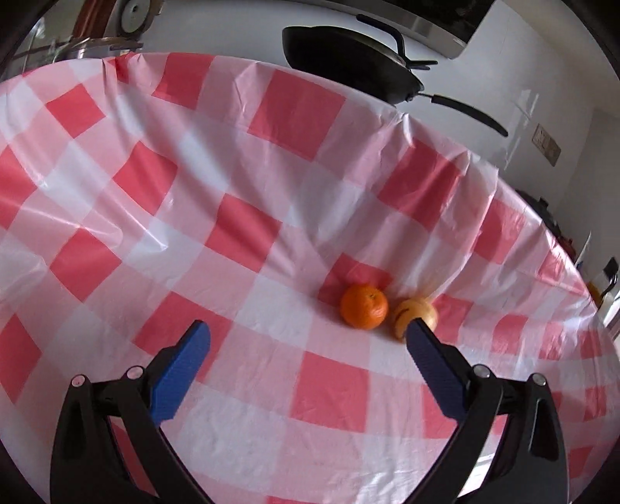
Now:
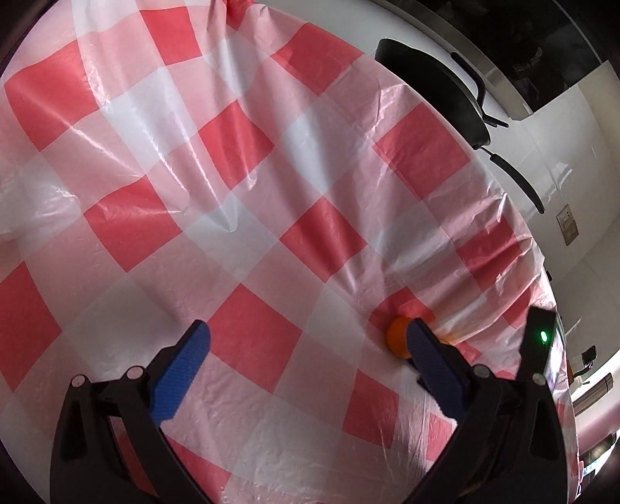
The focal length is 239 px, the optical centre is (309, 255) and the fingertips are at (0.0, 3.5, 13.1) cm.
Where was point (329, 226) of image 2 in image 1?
[240, 218]
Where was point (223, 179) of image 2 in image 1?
[145, 208]
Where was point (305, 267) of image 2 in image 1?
[235, 263]
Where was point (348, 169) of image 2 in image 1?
[235, 160]
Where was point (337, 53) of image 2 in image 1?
[196, 66]
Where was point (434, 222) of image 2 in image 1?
[334, 176]
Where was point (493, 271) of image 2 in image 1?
[434, 205]
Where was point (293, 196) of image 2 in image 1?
[204, 202]
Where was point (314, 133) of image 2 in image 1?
[201, 142]
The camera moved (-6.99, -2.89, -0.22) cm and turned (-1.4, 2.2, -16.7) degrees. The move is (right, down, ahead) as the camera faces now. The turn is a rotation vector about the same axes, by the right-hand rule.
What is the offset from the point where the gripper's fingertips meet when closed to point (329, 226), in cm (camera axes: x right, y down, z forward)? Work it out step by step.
Match in image 1: (240, 218)
Lens distortion: small
Without the rotation = (240, 218) rotated by (1.4, -2.2, 16.7) degrees = (244, 192)
Parallax in x = 244 - 329 = -85 px
Pixels from centre = 244 - 309 = -65 px
Depth = (focal length × move right - pixels from centre × move ahead) / parallax = (239 × (-6.99) - (-65) × (-0.22)) / (-85) = (-1670.61 - 14.3) / (-85) = -1684.91 / (-85) = 19.8 cm
Right of the camera = (x - centre x) × depth / focal length = (329 - 309) × 19.8 / 239 = 1.7 cm
Down from the camera = (y - centre y) × depth / focal length = (226 - 255) × 19.8 / 239 = -2.4 cm
From the fingertips = (right, down, depth) - fingertips = (1.7, -2.4, 19.8) - (0.0, 3.5, 13.1) = (1.7, -5.9, 6.7) cm
Between the fingers? no
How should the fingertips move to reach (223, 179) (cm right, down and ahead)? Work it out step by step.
Match in image 1: (145, 208)
Lens distortion: too large to triangulate
Depth by eye ≈ 17.2 cm
Right of the camera ≈ -6.7 cm
Down from the camera ≈ -5.9 cm
From the fingertips = (right, down, depth) - fingertips = (-6.7, -5.9, 17.2) - (0.0, 3.5, 13.1) = (-6.7, -9.4, 4.1) cm
Between the fingers? no
